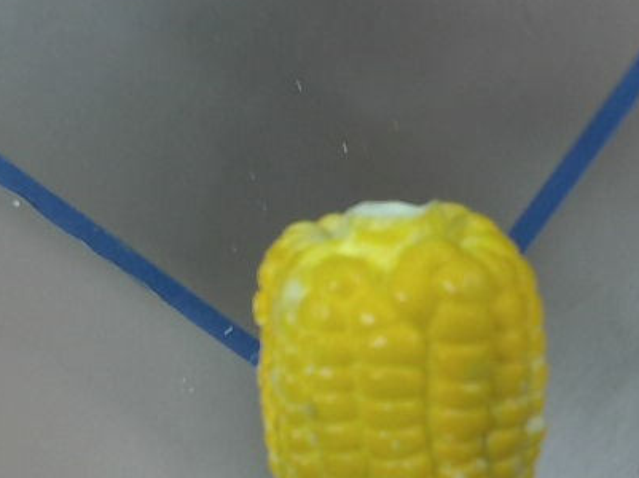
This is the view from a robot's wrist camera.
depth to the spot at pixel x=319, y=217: 29.8 centimeters
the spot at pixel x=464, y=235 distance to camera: 11.6 centimeters
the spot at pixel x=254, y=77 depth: 29.5 centimeters
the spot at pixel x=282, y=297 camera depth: 11.6 centimeters
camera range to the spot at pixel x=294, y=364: 11.4 centimeters
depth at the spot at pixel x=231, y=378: 30.4 centimeters
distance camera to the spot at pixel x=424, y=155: 29.5 centimeters
